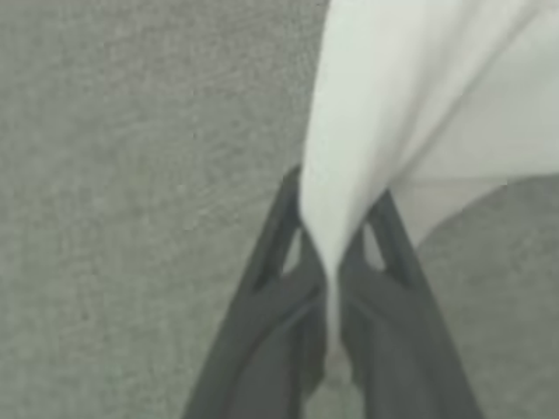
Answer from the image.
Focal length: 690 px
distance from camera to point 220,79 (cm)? Point 220,79 sits about 17.8 centimeters away.
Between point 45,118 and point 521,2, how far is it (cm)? They're about 12.7 centimeters apart.
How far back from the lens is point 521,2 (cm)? It's about 13.7 centimeters away.
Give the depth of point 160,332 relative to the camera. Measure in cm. 17.0 centimeters.
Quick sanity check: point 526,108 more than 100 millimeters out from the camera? Yep
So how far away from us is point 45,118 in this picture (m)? It's 0.193 meters away.
